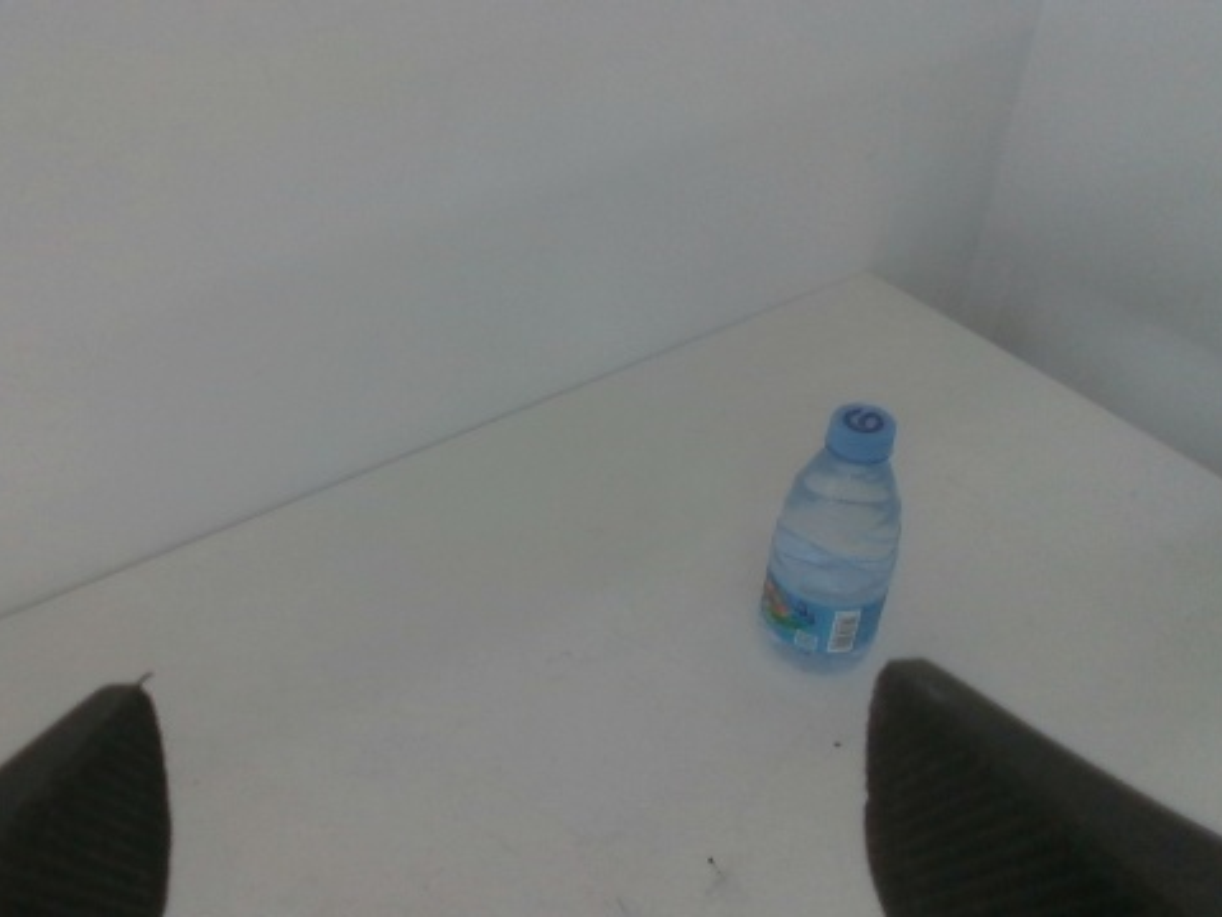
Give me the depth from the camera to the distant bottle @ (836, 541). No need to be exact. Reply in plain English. 0.57 m from the camera.
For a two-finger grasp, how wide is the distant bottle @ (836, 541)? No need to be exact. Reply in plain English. Just about 0.06 m.
